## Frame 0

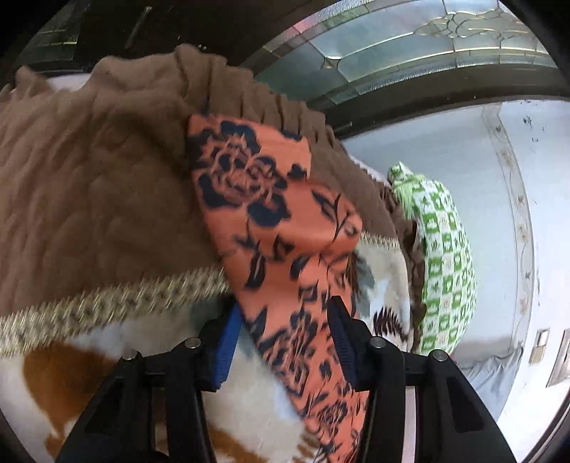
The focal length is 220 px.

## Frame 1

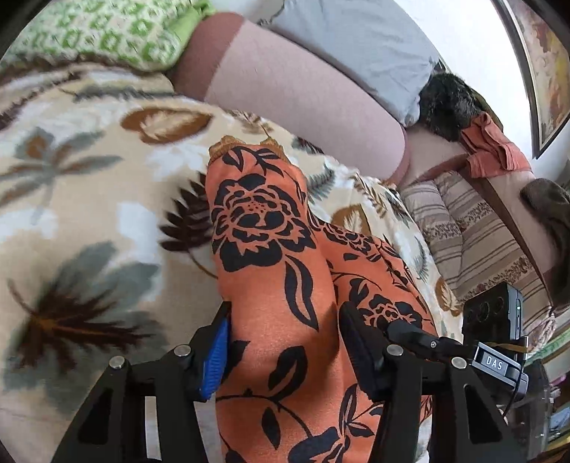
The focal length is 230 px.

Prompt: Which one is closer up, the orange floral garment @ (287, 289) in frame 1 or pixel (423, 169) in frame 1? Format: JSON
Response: {"result": "orange floral garment @ (287, 289) in frame 1"}

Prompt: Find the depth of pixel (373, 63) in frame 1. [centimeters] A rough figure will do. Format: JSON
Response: {"result_cm": 54}

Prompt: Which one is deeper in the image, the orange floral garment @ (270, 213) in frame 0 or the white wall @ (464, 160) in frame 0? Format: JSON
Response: {"result": "white wall"}

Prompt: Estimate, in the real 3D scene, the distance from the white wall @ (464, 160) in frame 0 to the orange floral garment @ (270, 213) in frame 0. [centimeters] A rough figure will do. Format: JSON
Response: {"result_cm": 95}

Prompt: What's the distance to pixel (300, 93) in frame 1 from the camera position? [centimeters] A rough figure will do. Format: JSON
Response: {"result_cm": 48}

